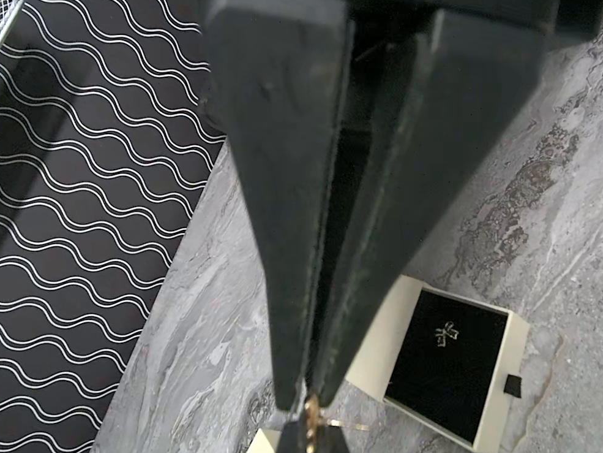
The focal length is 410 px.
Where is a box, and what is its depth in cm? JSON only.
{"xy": [438, 361], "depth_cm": 24.7}
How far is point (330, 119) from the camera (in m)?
0.06
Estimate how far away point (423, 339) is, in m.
0.26
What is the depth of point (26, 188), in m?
0.55
